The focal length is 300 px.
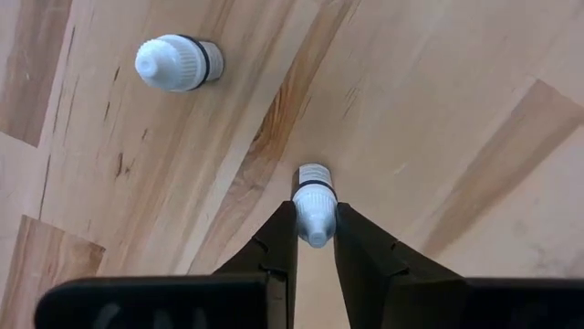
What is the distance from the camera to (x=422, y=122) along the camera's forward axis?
133mm

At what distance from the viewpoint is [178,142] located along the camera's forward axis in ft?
0.446

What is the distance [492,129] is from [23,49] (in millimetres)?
206

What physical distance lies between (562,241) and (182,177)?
19.9 centimetres

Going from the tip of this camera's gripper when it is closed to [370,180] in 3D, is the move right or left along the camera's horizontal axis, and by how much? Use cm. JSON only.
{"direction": "right", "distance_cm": 2.6}

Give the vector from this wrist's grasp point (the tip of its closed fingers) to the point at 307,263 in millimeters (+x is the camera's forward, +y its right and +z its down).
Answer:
(51, -3, 33)

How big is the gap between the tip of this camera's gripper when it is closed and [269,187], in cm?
4.2

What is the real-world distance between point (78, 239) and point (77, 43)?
0.099 metres

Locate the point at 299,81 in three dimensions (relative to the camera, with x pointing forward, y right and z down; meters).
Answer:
(0.126, 0.002, -0.037)

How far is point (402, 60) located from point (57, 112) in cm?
15.3

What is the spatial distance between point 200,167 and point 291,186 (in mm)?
44

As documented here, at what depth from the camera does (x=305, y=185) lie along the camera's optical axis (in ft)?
0.374

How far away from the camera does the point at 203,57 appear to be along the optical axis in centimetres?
10.1

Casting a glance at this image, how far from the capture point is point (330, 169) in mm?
141

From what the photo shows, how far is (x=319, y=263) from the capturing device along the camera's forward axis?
160 millimetres

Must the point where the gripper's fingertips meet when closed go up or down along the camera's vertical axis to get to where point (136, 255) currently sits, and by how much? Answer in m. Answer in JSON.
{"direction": "down", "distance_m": 0.028}

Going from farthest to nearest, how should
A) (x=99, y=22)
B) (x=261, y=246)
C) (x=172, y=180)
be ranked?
(x=172, y=180), (x=99, y=22), (x=261, y=246)

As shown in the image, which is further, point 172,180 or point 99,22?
point 172,180

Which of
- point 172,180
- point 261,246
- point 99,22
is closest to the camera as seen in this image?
point 261,246

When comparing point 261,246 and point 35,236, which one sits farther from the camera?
point 35,236

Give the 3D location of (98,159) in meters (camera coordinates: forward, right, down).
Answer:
(0.139, -0.093, -0.004)

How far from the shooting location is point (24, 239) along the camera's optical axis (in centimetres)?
15.5

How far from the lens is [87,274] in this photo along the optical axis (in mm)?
163

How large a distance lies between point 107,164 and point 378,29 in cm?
13.6

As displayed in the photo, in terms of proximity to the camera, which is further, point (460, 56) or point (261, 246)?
point (460, 56)

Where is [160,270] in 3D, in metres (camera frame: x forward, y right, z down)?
(0.162, -0.074, 0.056)

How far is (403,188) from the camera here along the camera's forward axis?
14.4cm
